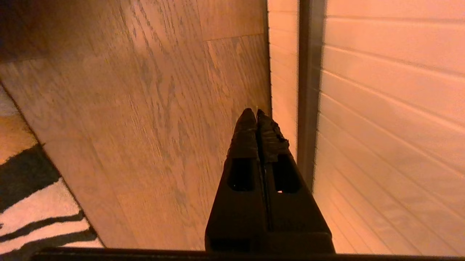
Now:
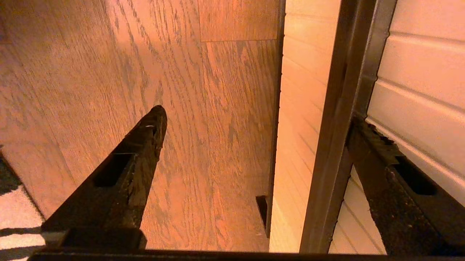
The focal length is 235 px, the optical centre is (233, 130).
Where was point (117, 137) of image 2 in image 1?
[139, 128]
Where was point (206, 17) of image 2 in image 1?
[205, 20]
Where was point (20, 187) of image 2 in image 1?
[60, 179]
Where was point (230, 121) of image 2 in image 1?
[232, 105]
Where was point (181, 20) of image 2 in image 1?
[185, 25]
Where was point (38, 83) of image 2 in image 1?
[73, 88]
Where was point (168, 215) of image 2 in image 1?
[185, 196]
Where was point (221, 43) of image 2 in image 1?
[219, 40]
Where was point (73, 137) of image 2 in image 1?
[102, 131]
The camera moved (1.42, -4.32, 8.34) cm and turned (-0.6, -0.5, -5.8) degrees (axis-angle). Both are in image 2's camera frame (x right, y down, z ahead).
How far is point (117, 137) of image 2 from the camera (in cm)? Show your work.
In image 1: (139, 128)
Lens distortion: small
Without the rotation = (139, 128) rotated by (0.6, 0.5, 5.8) degrees = (142, 116)
Disparity in x = 142 − 117 = 25 px
Pixels from centre = 142 − 233 = -91 px
Depth = (focal length × move right − pixels from centre × move ahead) ÷ disparity = (235 × 1.42 − (-91) × 8.34) ÷ 25 = (333.7 − (-758.94)) ÷ 25 = 1092.64 ÷ 25 = 43.7 cm
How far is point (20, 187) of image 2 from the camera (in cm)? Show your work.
In image 1: (60, 179)
Lens distortion: small
Without the rotation = (60, 179) rotated by (0.6, 0.5, 5.8) degrees = (60, 159)
Disparity in x = 60 − 20 = 40 px
Pixels from centre = 60 − 233 = -173 px
Depth = (focal length × move right − pixels from centre × move ahead) ÷ disparity = (235 × 1.42 − (-173) × 8.34) ÷ 40 = (333.7 − (-1442.82)) ÷ 40 = 1776.52 ÷ 40 = 44.4 cm
